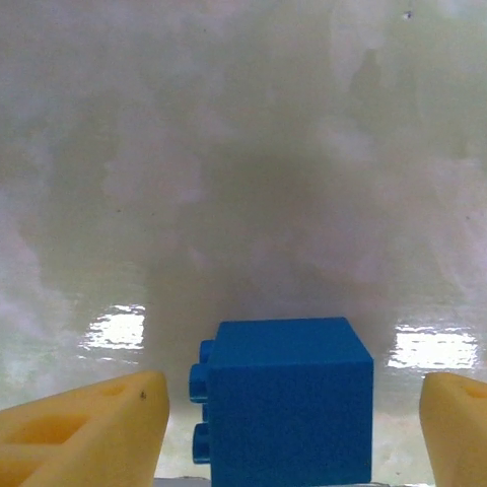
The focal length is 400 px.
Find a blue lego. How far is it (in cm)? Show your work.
Position in the image: (281, 388)
Endpoints: (195, 402), (371, 402)
Size in the image = 371 - 195 = 176 px
True size ≈ 4.2 cm
Depth = focal length · true size / size in the image = 400 · 4.2 / 176 = 9.5 cm
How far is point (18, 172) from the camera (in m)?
0.11
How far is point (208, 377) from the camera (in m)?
0.09
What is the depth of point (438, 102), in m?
0.12
